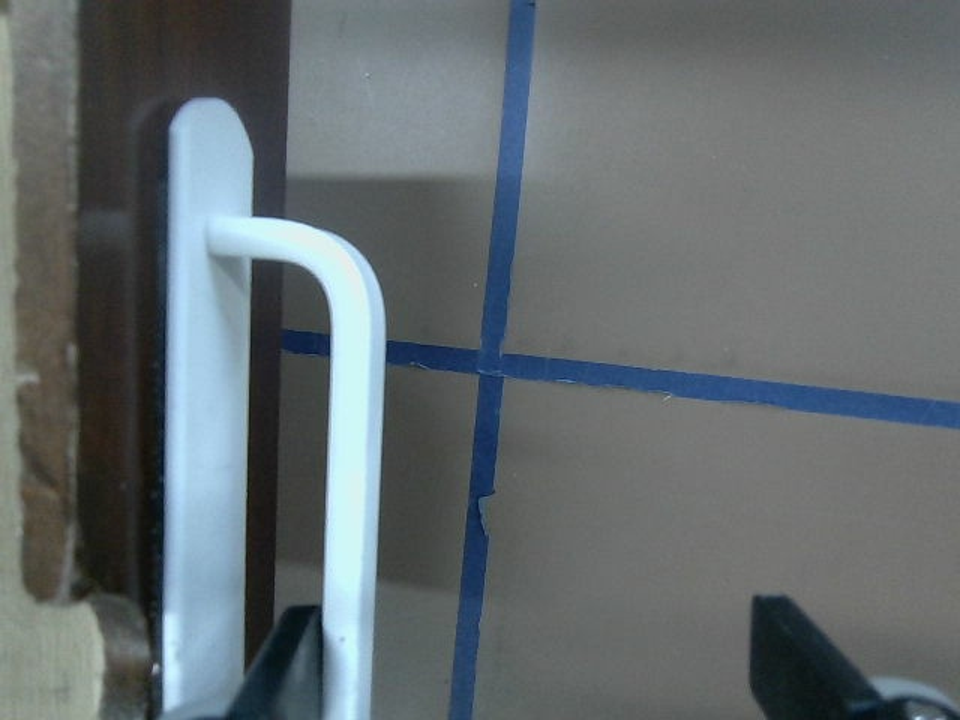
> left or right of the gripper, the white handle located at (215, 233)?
Left!
